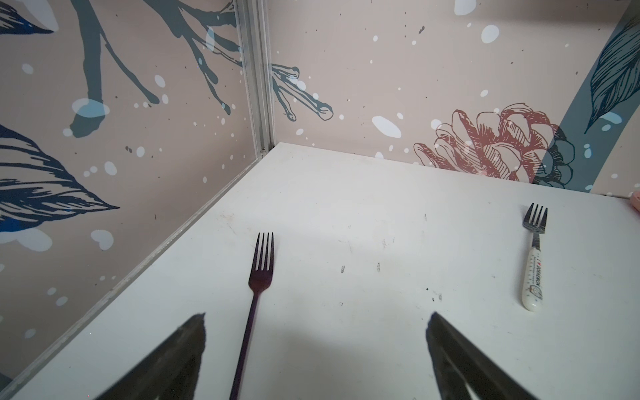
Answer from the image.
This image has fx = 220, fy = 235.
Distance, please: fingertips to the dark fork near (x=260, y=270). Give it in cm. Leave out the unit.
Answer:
16.5
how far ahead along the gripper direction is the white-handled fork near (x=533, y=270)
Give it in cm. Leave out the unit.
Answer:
11.8
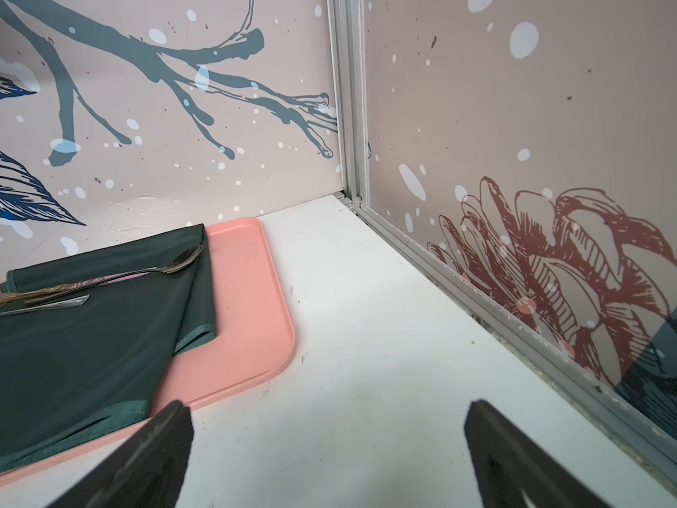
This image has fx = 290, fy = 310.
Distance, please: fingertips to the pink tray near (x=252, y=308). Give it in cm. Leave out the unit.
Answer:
21.1
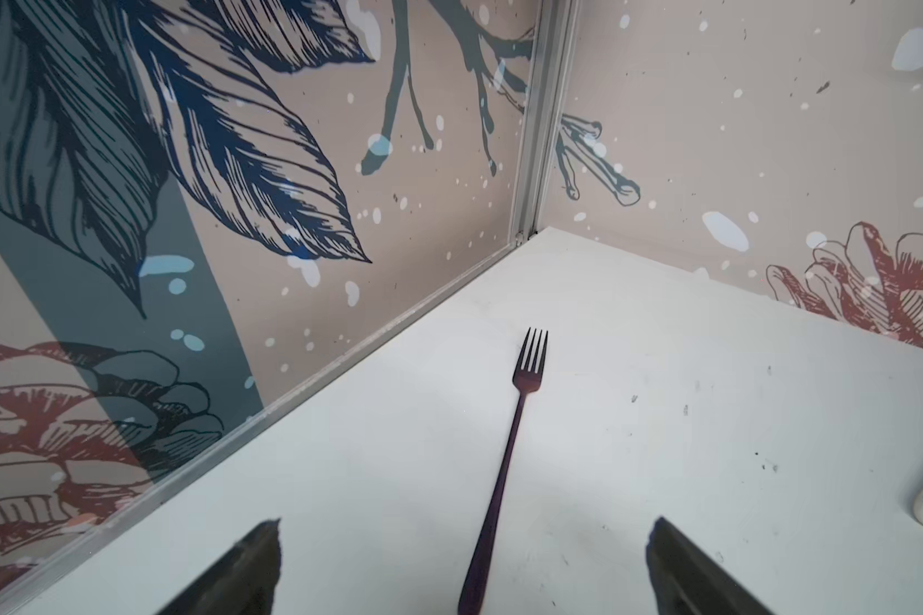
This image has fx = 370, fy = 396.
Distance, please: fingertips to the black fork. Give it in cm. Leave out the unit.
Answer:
16.2
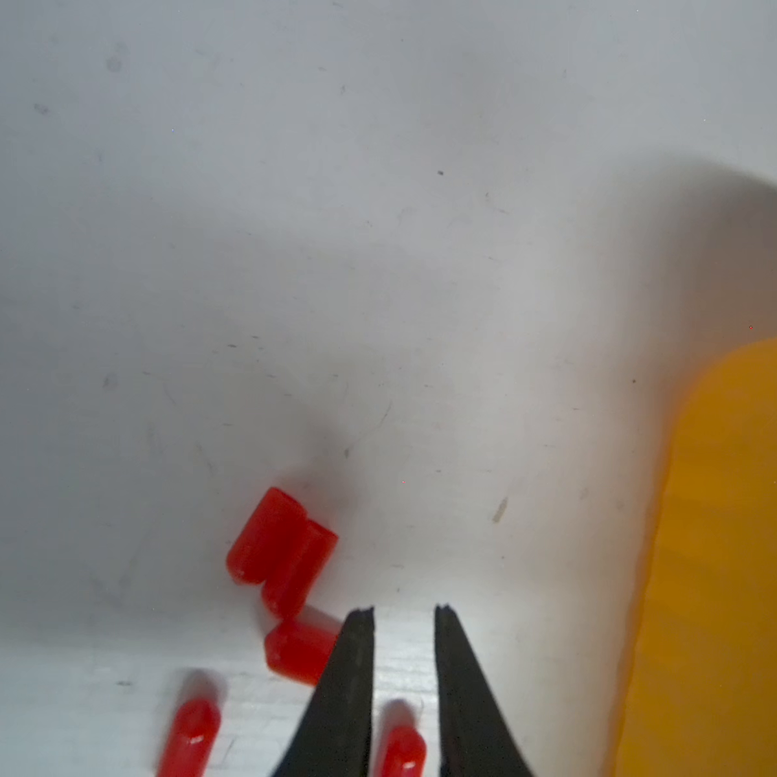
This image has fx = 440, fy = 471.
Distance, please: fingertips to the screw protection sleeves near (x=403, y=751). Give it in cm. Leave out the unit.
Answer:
5.1
